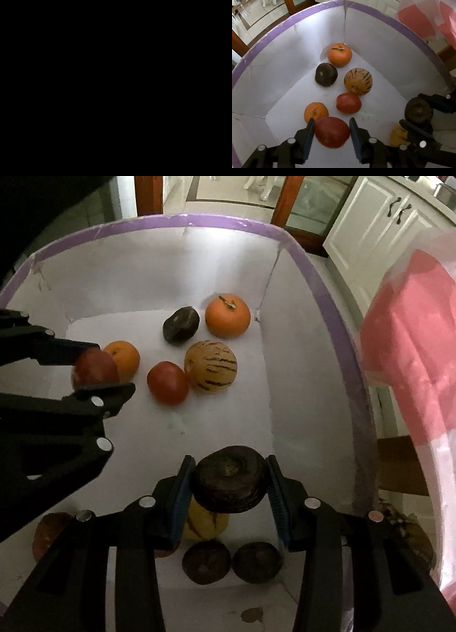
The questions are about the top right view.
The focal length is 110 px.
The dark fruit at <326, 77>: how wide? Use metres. 0.039 m
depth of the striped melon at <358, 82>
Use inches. 5.9 in
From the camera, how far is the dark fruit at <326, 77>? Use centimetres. 16.9 cm
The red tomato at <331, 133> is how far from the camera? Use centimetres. 9.2 cm
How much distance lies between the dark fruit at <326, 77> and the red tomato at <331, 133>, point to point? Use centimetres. 10.0 cm
